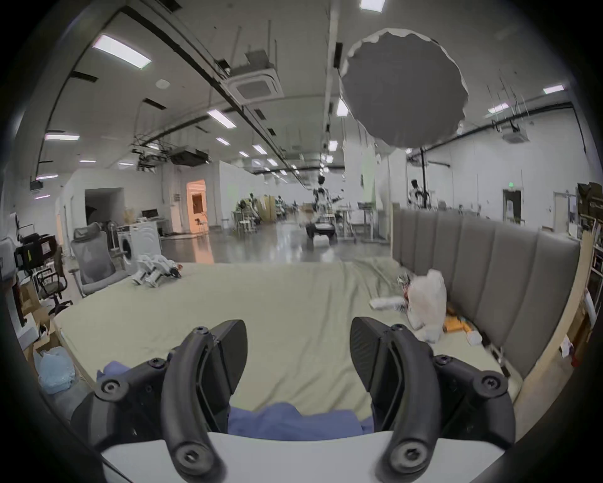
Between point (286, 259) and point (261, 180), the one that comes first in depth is point (286, 259).
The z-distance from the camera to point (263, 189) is 7.29 m.
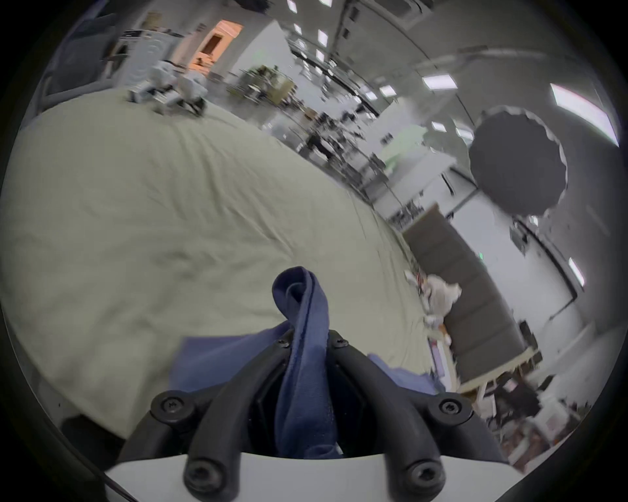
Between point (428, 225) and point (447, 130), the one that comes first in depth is point (428, 225).
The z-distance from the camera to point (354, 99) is 5.04 m.
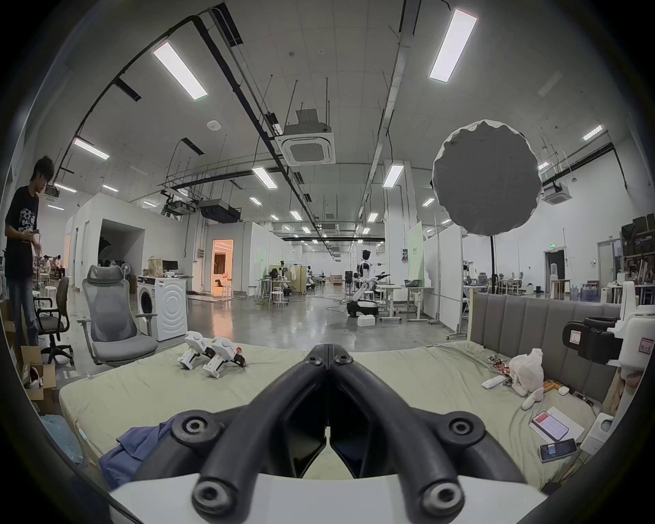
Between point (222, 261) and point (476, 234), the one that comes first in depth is point (476, 234).
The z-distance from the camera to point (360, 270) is 4.39 m.
